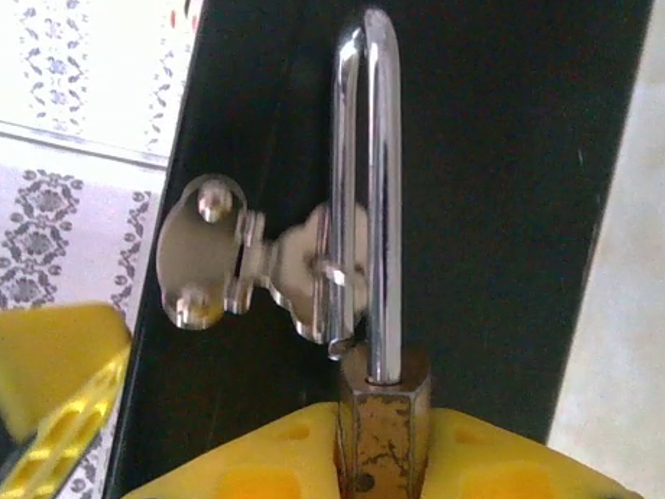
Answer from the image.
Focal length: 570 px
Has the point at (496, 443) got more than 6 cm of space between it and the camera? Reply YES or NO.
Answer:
YES.
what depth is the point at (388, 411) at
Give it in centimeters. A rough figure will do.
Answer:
7 cm.
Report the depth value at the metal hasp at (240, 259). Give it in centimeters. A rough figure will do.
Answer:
11 cm.
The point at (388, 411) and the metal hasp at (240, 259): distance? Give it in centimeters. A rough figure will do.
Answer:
4 cm.
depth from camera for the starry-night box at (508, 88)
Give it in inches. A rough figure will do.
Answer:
4 in.
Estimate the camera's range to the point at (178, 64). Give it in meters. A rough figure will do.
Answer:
0.61 m.
